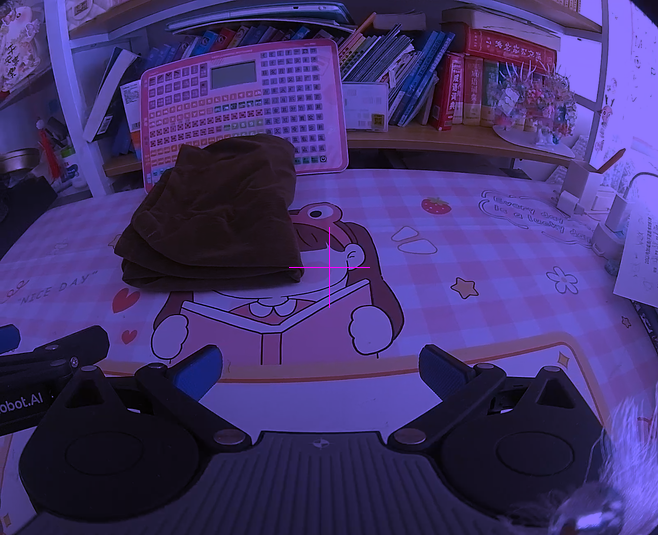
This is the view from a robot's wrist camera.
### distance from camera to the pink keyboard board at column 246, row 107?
38.8 centimeters

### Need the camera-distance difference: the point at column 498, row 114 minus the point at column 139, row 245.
17.4 centimeters

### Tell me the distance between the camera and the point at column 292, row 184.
31.5 centimeters

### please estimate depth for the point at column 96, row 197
45.7 centimeters

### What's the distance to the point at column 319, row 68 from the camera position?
37.5 centimeters

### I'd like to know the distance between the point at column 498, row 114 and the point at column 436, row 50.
15.4 centimeters

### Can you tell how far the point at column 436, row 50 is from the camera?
37.8 centimeters

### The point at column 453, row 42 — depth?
39.4 centimeters

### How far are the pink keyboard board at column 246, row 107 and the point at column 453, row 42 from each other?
38.9 centimeters

